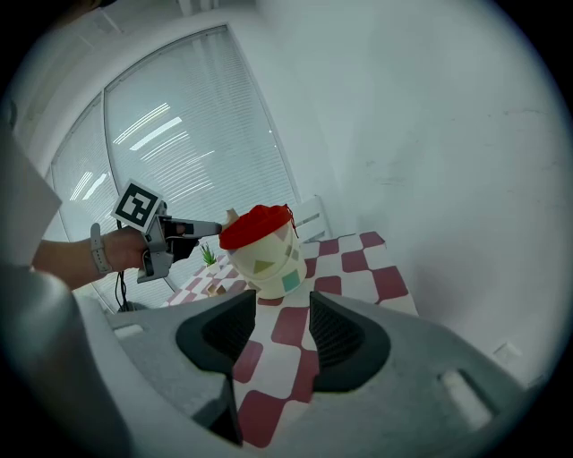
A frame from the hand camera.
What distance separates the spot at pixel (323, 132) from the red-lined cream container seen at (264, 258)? 33.4 inches or so.
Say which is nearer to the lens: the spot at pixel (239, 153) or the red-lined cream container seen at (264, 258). The red-lined cream container seen at (264, 258) is nearer.
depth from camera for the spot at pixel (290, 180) Roughly 30.9 inches.
